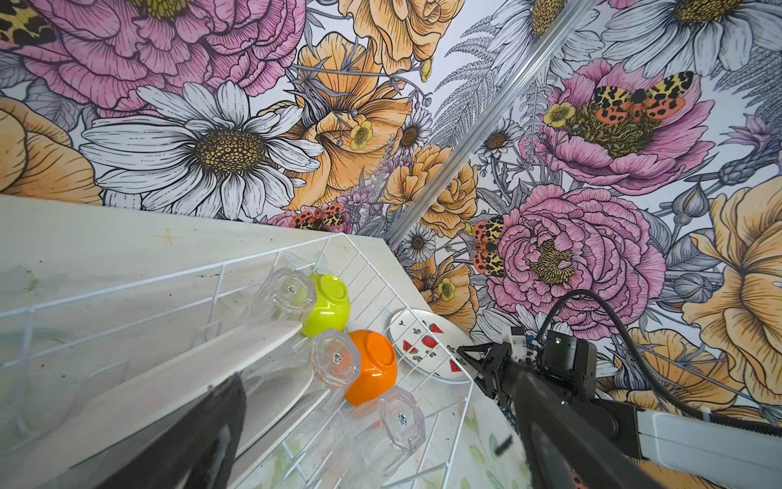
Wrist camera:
> How much lateral travel brings the tool tip in line with the dish rack seen at (80, 343)?
(a) 305 millimetres left (b) 305 millimetres right
a
> Robot self-check: advance 500 millimetres in gripper direction; still short of the orange bowl seen at (376, 379)?
(a) No (b) Yes
a
> How should I move, left or right, to get my gripper in line with the lime-green bowl seen at (330, 316)?
(a) right (b) left
b
> lateral delta fingertips to the orange bowl seen at (376, 379)
4 millimetres left
